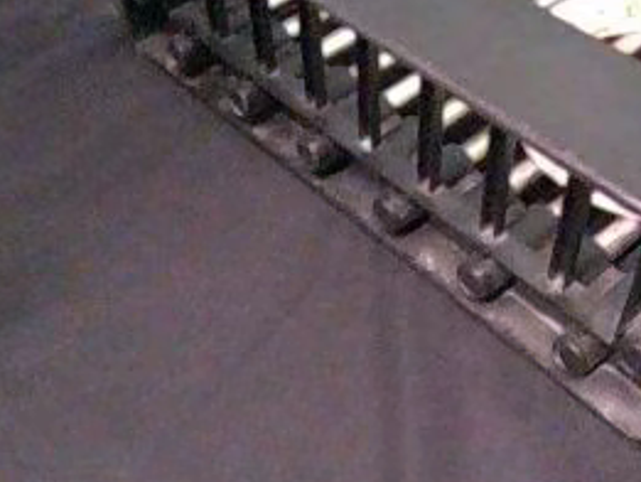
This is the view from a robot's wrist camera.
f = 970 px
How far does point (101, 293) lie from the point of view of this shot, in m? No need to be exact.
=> 0.27 m.
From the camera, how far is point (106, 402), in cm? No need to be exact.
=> Looks like 24 cm.
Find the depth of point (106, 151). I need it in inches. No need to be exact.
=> 12 in from the camera.
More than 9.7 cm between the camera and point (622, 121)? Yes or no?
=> yes
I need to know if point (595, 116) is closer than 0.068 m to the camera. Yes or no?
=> no
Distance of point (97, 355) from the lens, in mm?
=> Roughly 252 mm.
